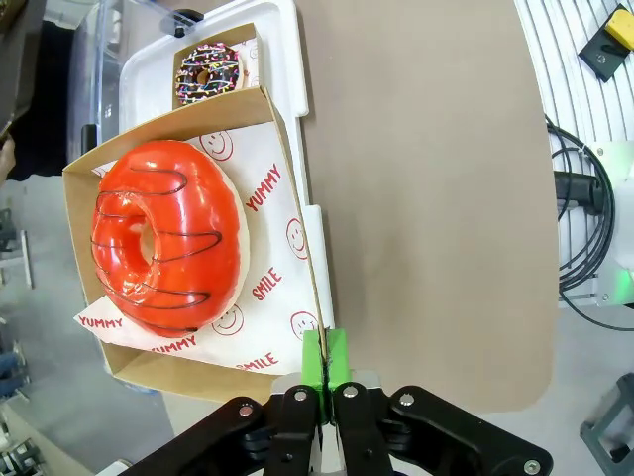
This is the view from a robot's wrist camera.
the spot at (534, 86)-to-spot at (595, 204) depth gap: 3.0 inches
depth reading for the spot at (55, 276): 86.4 inches
estimated depth of the spot at (158, 106): 18.0 inches
distance camera to the spot at (502, 253): 13.3 inches
line length the spot at (502, 253) to the spot at (595, 204): 7.8 inches
the spot at (55, 276) to the spot at (105, 423) straight line: 47.4 inches
